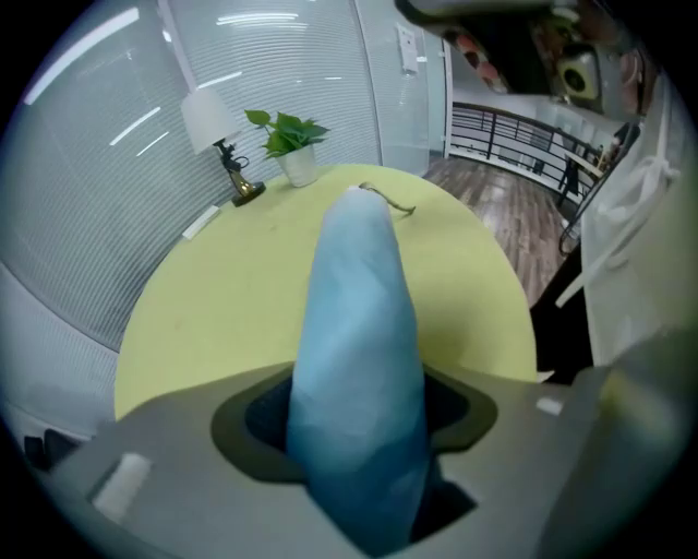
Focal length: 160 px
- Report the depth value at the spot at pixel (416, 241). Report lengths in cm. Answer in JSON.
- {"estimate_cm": 21.1}
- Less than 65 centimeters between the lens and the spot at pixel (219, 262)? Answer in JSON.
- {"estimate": true}
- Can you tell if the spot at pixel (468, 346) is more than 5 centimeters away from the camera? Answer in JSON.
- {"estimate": true}
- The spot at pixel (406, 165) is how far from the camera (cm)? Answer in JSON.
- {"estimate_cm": 152.5}
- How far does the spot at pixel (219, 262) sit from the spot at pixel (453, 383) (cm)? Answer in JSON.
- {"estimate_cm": 39.1}
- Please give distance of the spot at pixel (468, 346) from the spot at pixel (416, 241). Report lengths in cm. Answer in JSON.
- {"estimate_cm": 14.2}
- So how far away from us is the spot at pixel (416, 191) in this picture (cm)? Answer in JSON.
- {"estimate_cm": 29.1}
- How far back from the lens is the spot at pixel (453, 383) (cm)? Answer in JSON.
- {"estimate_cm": 6.6}
